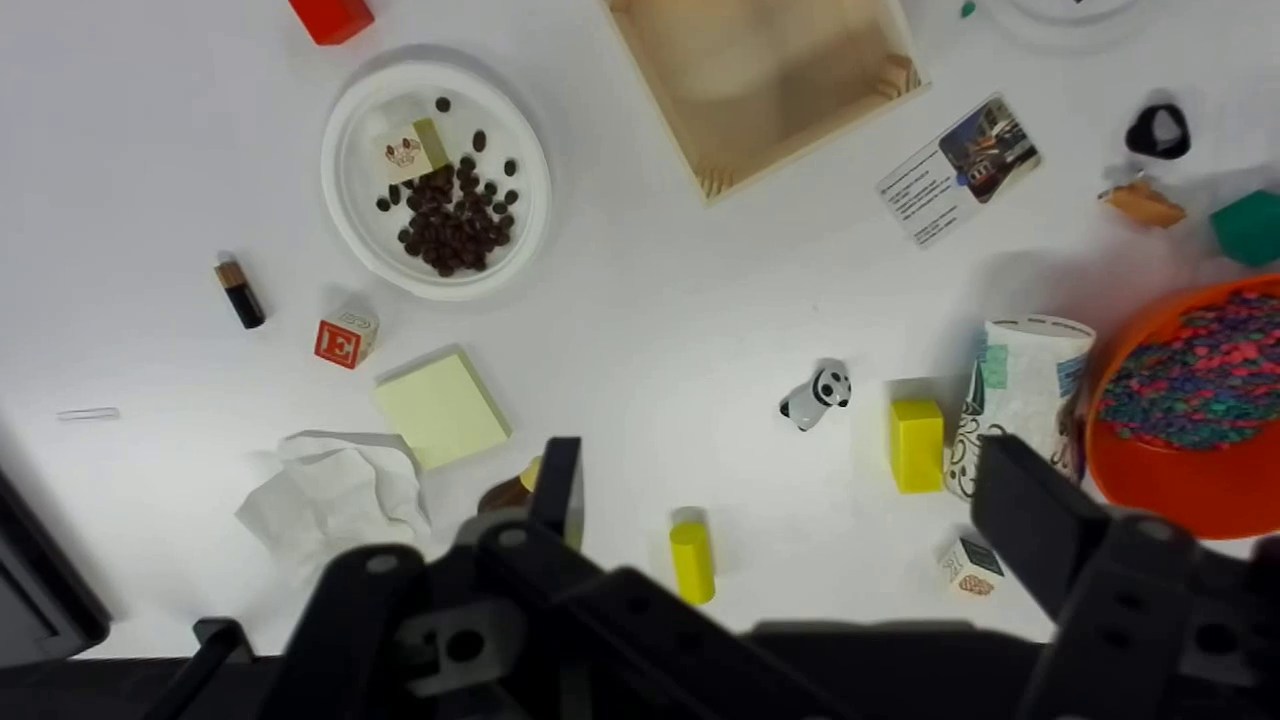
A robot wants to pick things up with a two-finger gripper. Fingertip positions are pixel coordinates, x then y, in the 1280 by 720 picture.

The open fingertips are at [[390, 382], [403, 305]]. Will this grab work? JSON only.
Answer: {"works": false, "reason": "misses"}

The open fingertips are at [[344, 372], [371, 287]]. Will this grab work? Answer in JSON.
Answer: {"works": true}

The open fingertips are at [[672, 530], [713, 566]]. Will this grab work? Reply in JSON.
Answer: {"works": false, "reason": "too_narrow"}

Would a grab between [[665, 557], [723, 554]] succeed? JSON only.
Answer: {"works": true}

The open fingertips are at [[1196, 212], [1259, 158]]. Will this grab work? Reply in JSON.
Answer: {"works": false, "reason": "misses"}

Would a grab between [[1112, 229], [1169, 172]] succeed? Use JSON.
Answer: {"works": true}

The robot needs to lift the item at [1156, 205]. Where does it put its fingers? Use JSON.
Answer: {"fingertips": [[1118, 232], [1173, 177]]}

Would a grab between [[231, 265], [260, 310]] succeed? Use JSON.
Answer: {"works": false, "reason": "too_narrow"}

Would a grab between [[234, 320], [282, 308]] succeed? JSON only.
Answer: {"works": true}

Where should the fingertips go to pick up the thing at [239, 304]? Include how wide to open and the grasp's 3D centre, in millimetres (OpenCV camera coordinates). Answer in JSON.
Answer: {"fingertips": [[230, 317], [268, 271]], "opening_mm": 54, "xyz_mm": [-289, -51, 537]}

